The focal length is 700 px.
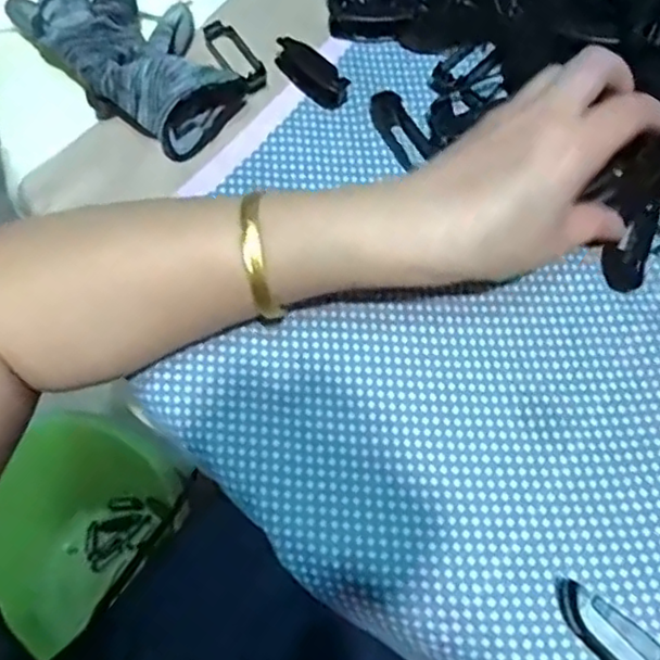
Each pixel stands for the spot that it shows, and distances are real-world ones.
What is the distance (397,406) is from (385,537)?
5.7 centimetres

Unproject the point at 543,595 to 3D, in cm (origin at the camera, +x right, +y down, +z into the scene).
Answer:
(8.8, 10.9, 29.6)

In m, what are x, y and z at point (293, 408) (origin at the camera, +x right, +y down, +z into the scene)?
(-0.016, 0.035, 0.328)

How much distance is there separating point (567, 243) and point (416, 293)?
0.256 ft

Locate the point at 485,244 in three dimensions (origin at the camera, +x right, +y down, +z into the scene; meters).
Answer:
(0.064, -0.035, 0.282)

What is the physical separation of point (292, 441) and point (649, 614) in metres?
0.164

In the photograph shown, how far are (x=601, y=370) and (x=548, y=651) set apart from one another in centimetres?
12.3

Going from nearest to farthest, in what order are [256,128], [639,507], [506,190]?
[506,190]
[639,507]
[256,128]

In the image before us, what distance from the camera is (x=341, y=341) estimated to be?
13.31 inches

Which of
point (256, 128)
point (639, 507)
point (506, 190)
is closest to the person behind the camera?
point (506, 190)

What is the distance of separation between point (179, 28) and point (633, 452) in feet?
1.069

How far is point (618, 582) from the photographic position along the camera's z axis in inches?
11.67

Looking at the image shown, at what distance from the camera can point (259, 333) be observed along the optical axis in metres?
0.341

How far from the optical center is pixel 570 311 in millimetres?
339

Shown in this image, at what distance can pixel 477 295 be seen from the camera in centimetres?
34.3

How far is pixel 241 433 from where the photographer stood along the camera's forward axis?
0.325 metres

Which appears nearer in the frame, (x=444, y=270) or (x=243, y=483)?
(x=444, y=270)

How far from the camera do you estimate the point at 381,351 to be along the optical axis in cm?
33.5

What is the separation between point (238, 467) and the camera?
0.321m

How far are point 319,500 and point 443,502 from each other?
0.054 meters

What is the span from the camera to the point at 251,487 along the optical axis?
31.7 cm

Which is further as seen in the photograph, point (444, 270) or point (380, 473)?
point (380, 473)

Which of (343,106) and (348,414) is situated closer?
(348,414)
